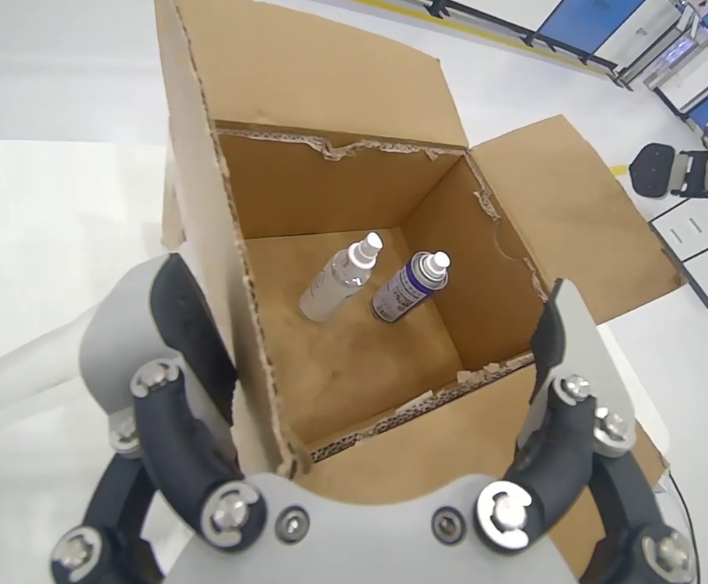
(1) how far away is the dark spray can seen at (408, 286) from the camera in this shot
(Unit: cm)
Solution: about 37.4 centimeters
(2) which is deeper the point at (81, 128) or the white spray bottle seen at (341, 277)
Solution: the point at (81, 128)
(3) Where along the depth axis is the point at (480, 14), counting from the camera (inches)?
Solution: about 103.6 inches
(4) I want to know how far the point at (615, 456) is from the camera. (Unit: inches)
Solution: about 3.0 inches
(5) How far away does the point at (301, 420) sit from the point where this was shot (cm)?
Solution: about 35.5 centimeters
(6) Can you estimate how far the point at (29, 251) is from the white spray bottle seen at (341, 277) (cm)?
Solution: about 28.0 centimeters
